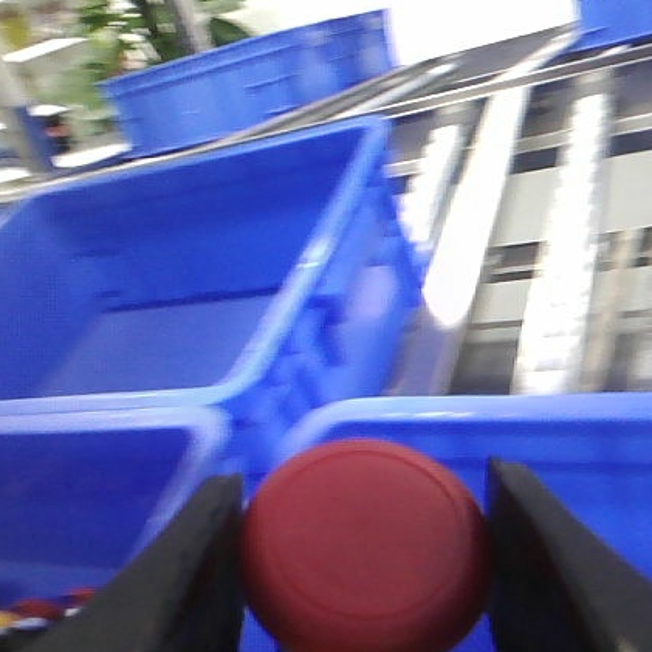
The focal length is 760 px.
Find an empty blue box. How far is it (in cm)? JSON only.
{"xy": [634, 411], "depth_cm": 31.9}
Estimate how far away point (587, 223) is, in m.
0.727
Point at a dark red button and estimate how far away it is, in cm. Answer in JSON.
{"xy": [366, 545], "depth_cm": 9.6}
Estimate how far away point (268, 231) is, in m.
0.746
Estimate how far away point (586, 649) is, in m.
0.072
